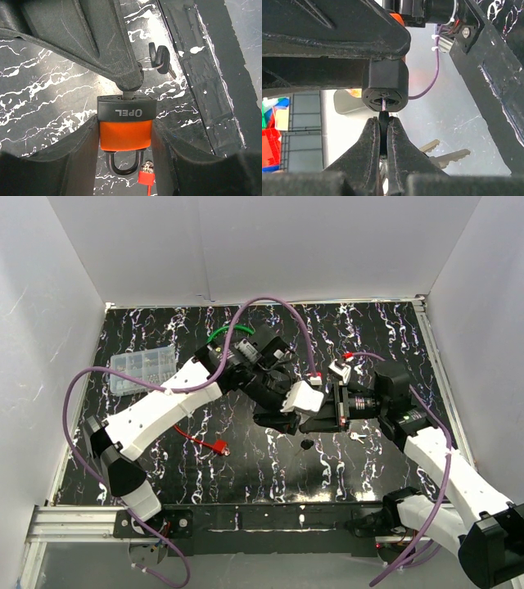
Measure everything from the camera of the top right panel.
Could you work out the distance between the point at (x=499, y=6) and the point at (x=472, y=108), in mm? Digits only. 179
Could you work out the distance between the point at (x=336, y=140) and the point at (x=367, y=0), in mm? Digits only. 2446
Could you work out the distance between the point at (x=280, y=18) and the point at (x=327, y=98), in mm? Digits only. 2718
Tell me how far into the scene the point at (x=472, y=108) sits, measured from the camera. Report lengths in mm. Digits only. 504
